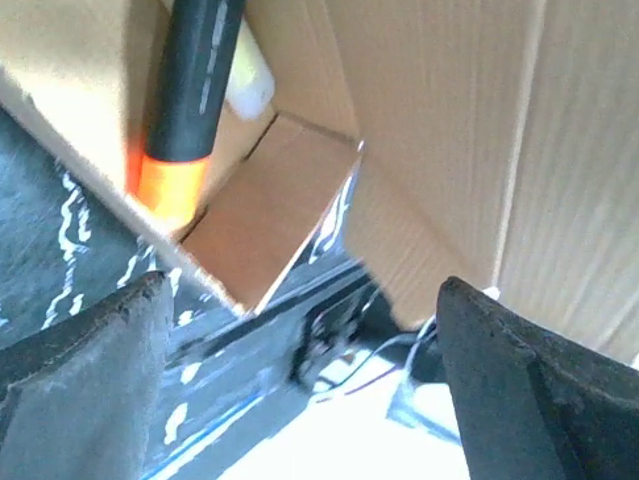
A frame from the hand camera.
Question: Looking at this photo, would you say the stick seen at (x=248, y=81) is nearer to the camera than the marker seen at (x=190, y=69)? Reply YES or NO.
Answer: NO

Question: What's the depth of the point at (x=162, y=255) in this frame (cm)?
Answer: Roughly 25.0 centimeters

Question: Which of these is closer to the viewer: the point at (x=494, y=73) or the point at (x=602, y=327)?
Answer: The point at (x=494, y=73)

